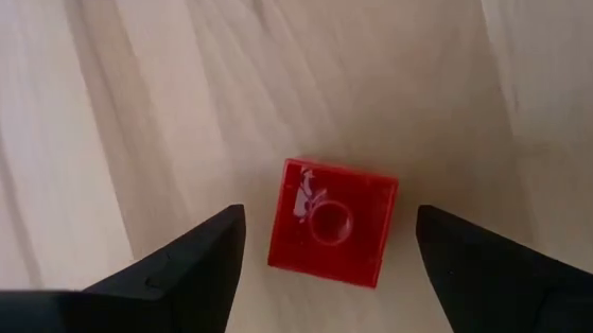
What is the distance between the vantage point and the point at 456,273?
0.083 m

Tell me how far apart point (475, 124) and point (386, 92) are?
3.1 centimetres

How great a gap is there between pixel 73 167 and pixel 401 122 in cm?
12.3

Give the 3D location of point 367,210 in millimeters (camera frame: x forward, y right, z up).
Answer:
(97, 20, -12)

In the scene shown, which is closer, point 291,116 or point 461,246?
point 461,246

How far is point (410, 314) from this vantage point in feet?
0.395

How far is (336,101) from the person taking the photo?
0.118 metres

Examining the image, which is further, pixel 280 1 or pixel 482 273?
pixel 280 1

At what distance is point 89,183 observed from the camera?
13.2 cm

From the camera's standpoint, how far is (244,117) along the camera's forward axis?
122 millimetres

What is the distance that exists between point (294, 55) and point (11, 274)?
143 millimetres

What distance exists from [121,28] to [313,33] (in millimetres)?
71

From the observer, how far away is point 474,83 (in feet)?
0.367

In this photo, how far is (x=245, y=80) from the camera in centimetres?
12.1

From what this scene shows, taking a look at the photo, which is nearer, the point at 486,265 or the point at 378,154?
the point at 486,265

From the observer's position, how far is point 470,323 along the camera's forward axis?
7.8cm

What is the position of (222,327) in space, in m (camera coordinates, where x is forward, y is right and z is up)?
(0.088, -0.019, -0.041)

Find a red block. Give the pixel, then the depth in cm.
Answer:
(333,224), 9.9 cm
